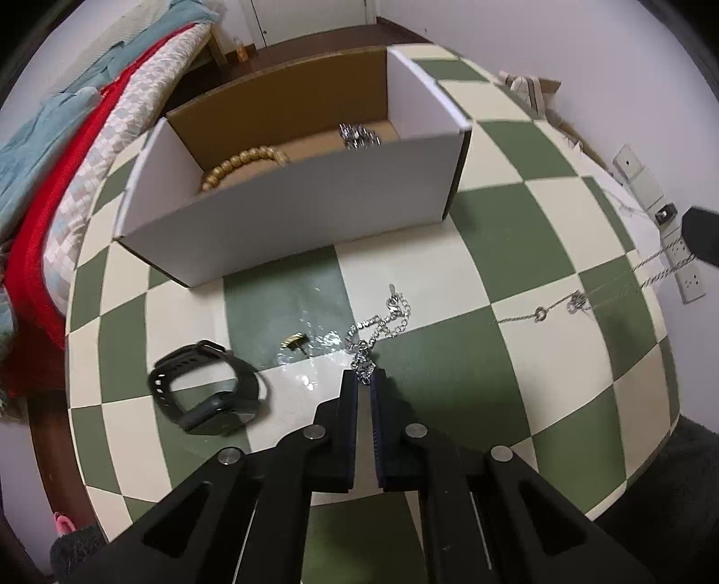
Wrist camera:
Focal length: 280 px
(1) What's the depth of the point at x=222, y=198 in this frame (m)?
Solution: 0.100 m
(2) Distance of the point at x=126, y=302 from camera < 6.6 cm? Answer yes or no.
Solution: no
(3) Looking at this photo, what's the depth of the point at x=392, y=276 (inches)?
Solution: 5.9 in
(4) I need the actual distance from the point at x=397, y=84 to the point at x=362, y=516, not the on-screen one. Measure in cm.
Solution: 26.3 cm
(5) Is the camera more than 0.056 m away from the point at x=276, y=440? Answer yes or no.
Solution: yes
